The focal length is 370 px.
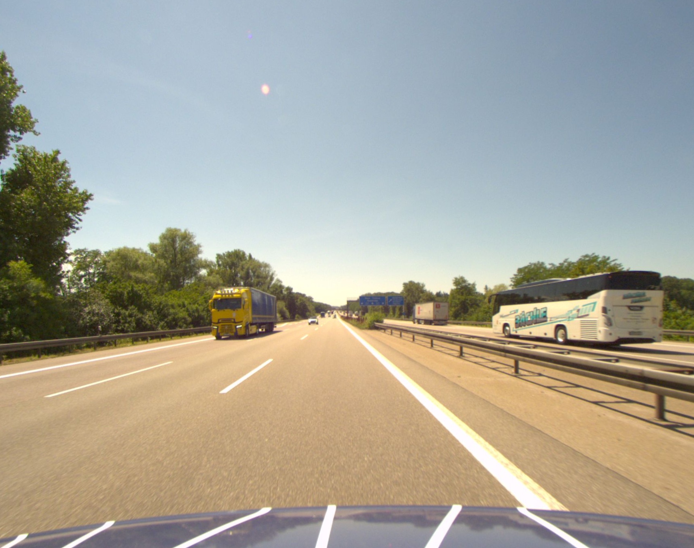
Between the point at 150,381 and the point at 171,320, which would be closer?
the point at 150,381

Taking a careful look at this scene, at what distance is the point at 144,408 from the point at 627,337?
17.2m

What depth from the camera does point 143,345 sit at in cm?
2381

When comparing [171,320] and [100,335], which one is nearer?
[100,335]

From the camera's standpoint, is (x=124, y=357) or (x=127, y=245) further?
(x=127, y=245)

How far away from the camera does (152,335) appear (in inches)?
1028

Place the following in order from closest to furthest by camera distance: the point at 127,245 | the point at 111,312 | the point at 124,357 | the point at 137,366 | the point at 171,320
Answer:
the point at 137,366, the point at 124,357, the point at 111,312, the point at 171,320, the point at 127,245

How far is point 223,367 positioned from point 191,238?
56.0 metres

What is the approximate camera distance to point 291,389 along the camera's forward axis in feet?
26.7

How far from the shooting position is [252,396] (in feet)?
24.4

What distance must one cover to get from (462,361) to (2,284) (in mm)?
21350

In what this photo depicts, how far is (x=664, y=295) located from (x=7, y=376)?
74.3ft

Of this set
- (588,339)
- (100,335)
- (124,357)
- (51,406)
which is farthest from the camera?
(100,335)

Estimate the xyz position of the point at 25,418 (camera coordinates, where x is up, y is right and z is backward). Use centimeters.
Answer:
(-258, -579, -612)

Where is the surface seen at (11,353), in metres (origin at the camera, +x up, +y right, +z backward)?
(-3.77, -15.95, -16.54)

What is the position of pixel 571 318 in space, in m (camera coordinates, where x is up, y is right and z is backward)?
(-2.24, 10.99, -18.58)

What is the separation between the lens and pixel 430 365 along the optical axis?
11.4 m

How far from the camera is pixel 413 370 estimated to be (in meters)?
10.5

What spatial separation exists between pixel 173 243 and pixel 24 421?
57.9 metres

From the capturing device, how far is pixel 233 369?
11704 millimetres

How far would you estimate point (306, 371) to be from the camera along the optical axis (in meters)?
10.8

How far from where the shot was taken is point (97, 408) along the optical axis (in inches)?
267

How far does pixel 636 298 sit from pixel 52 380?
20436mm
